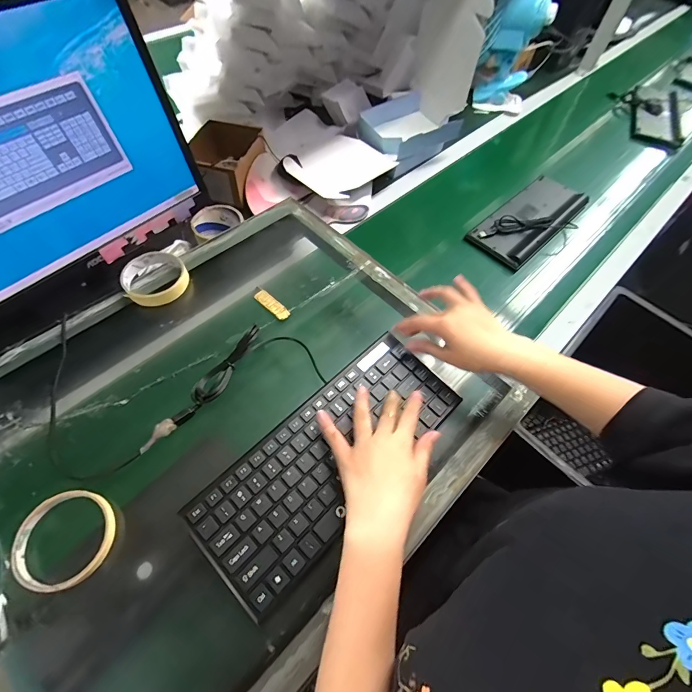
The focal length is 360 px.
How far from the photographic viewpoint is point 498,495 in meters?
0.52

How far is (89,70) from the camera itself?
44.6cm

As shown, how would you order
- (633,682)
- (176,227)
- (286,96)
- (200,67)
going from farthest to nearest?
(286,96) → (200,67) → (176,227) → (633,682)

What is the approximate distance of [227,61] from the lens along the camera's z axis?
747 mm

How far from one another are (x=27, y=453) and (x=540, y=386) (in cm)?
54.9

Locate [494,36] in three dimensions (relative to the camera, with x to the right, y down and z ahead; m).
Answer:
(0.341, -0.711, 0.832)

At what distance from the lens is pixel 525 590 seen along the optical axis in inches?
8.63

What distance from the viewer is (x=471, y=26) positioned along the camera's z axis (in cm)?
65.1

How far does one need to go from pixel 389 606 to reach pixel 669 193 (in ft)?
3.69

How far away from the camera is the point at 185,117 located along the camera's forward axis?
83.3 cm

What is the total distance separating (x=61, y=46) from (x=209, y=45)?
489mm

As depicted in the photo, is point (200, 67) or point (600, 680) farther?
point (200, 67)

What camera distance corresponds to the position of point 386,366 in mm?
437

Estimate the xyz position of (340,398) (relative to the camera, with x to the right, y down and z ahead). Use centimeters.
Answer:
(-0.6, 5.9, 41.2)

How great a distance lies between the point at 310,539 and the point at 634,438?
0.33m

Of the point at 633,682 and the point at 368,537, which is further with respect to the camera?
the point at 368,537

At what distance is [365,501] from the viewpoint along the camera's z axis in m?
0.31

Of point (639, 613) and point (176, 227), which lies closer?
point (639, 613)

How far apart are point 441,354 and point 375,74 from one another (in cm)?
91.7

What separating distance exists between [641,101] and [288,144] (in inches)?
43.12

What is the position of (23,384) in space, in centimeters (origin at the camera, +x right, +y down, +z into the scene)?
(-38.1, 4.5, 42.9)

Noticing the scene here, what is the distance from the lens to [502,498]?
0.51 m

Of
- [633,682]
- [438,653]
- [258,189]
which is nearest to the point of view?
[633,682]
